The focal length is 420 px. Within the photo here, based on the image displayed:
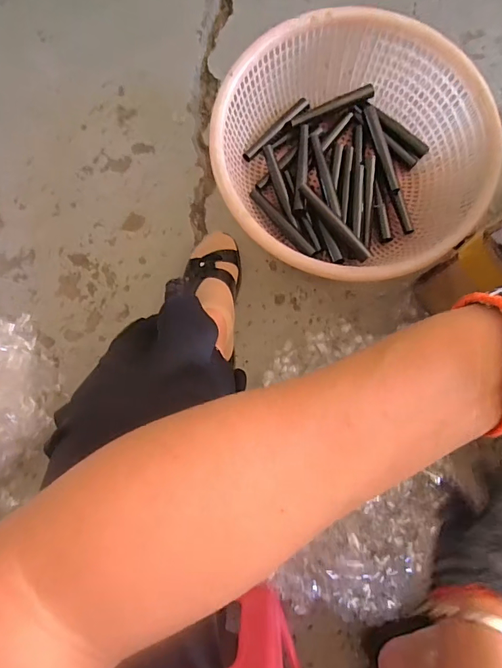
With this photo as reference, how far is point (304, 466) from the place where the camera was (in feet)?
0.522

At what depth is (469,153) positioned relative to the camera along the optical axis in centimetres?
65.2

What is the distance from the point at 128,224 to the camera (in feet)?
2.282

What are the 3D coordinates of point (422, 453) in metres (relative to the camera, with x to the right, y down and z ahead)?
(0.071, 0.050, 0.174)

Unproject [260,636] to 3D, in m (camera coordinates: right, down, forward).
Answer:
(0.010, 0.334, 0.455)

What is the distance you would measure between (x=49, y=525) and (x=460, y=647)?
1.116 feet

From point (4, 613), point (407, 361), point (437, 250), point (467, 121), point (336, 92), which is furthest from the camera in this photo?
point (336, 92)

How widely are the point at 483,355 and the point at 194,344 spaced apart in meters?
0.192

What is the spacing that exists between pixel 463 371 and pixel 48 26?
3.032 feet

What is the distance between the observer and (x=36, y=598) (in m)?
0.136

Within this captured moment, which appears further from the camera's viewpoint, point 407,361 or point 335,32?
point 335,32

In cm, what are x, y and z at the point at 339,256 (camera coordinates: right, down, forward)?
(13.9, -12.0, 66.5)

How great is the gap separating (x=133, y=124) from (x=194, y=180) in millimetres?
144

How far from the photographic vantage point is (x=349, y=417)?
164mm

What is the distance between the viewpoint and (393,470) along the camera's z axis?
6.78 inches

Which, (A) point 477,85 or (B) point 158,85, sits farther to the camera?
(B) point 158,85

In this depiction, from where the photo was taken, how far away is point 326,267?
1.948 ft

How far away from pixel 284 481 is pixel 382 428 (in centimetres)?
4.4

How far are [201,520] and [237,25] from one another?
88.4 centimetres

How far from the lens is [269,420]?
0.164 meters

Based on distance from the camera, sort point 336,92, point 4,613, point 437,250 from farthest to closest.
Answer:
point 336,92
point 437,250
point 4,613

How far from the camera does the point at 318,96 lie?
734 mm
